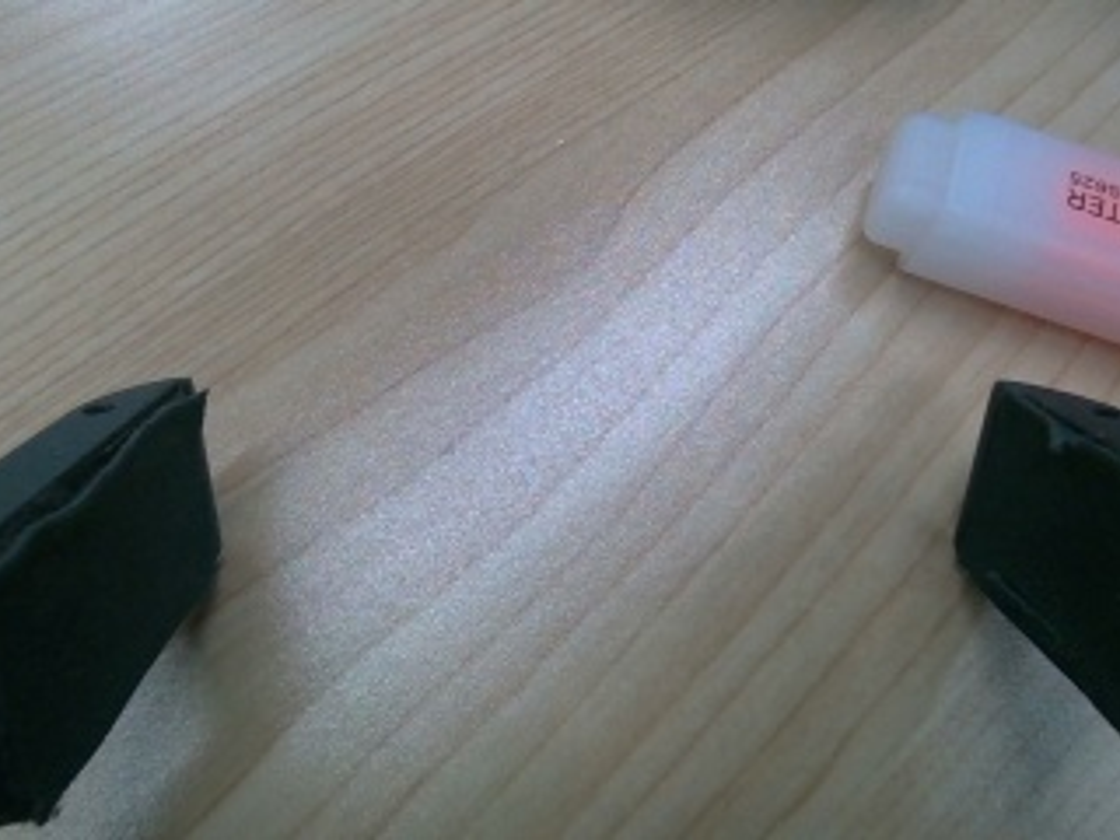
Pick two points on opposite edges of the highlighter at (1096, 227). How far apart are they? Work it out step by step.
Actual size ≈ 2.4 cm
Edges: (1065, 324), (1119, 158)
Size in pixels = √((1119 - 1065)² + (324 - 158)²) = 175 px
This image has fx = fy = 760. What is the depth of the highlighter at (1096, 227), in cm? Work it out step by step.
Distance = focal length · actual size / size in pixels = 760 · 2.4 / 175 = 10.4 cm
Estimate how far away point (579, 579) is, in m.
0.094
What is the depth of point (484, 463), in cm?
10.0
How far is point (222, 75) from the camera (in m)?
0.126
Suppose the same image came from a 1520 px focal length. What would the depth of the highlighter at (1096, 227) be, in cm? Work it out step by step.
Distance = focal length · actual size / size in pixels = 1520 · 2.4 / 175 = 20.8 cm
